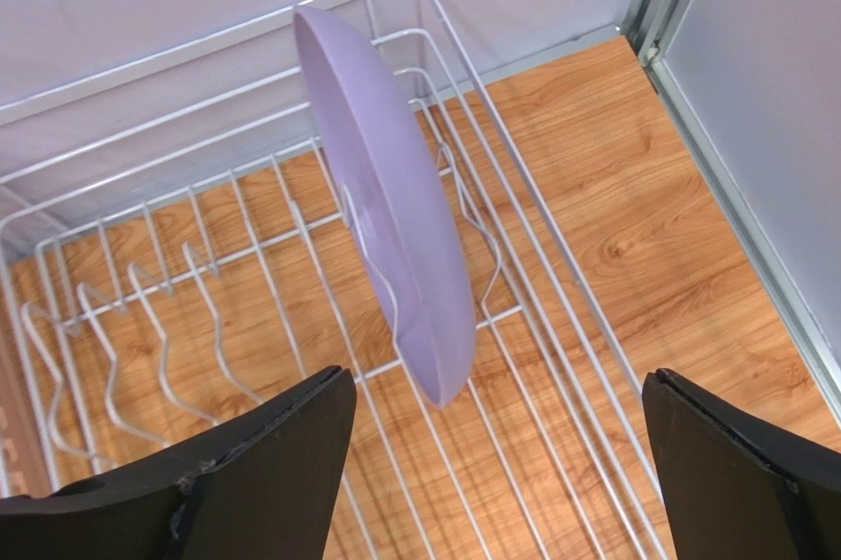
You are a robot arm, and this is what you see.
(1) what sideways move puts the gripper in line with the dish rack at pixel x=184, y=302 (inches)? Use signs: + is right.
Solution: -8.0
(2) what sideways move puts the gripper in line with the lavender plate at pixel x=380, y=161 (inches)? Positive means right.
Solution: -1.5
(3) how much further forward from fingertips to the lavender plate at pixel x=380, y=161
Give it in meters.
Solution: 0.080
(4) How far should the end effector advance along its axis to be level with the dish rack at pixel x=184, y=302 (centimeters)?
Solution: 15.9
